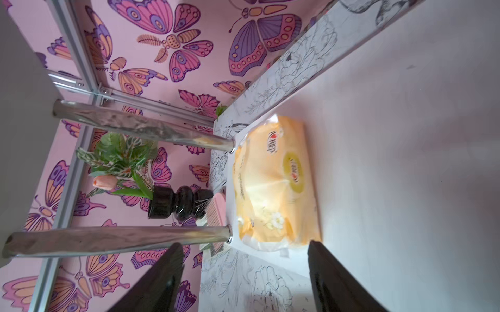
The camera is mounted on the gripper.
Prompt: gripper aperture needed for the yellow tissue pack at 276,209?
A: 5.5 centimeters
B: 9.1 centimeters
C: 3.3 centimeters
Response: B: 9.1 centimeters

Prompt: How long would the yellow tissue pack at 276,209 be if I held it up to a ruler?
A: 13.0 centimeters
B: 6.8 centimeters
Response: A: 13.0 centimeters

Prompt: Let me know the depth of the yellow tissue pack at 276,209.
A: 25.0 centimeters
B: 17.6 centimeters
Response: B: 17.6 centimeters

